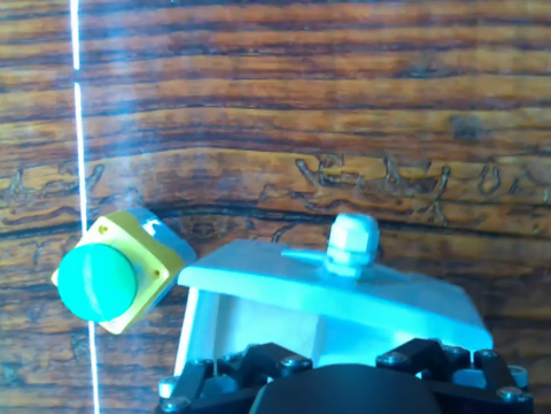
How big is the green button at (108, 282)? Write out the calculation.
True size ≈ 5.7 cm
Endpoints: (57, 282), (137, 282)
Apparent size = 137 − 57 = 80 px
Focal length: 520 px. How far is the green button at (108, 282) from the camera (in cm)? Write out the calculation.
Distance = focal length × true size / apparent size = 520 × 5.7 / 80 = 37.0 cm
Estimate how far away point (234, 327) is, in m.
0.30
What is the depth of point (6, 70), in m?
0.46
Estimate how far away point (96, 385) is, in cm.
48.8
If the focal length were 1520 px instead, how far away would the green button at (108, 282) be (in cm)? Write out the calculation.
Distance = focal length × true size / apparent size = 1520 × 5.7 / 80 = 108.3 cm
